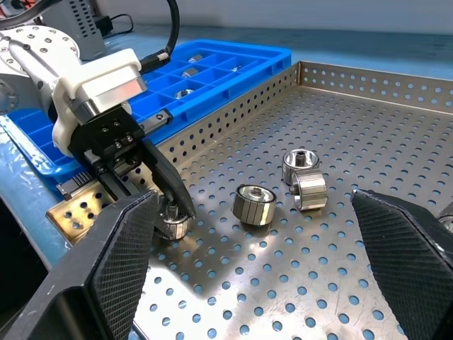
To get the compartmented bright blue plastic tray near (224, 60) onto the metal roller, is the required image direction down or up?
Down.
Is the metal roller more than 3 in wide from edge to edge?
Nope.
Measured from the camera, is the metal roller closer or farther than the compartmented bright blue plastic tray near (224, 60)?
Closer.
